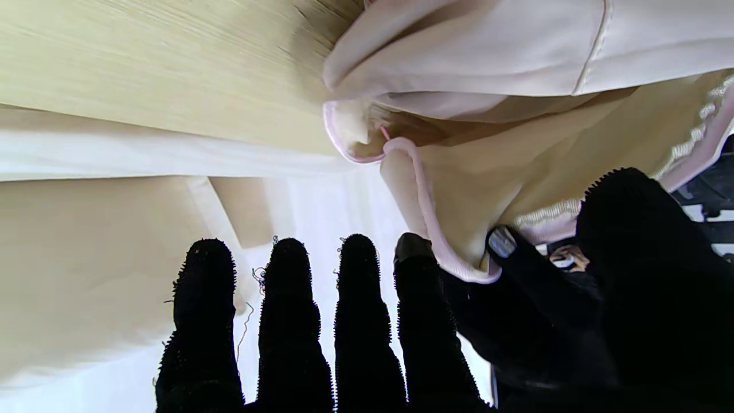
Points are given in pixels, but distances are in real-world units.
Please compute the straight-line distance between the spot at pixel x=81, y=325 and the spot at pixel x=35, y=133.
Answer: ~21.5 centimeters
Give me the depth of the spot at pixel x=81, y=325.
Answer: Maybe 33.8 centimeters.
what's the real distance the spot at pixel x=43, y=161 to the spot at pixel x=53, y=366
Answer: Straight line: 21.9 centimeters.
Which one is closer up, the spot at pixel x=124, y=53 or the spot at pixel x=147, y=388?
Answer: the spot at pixel x=124, y=53
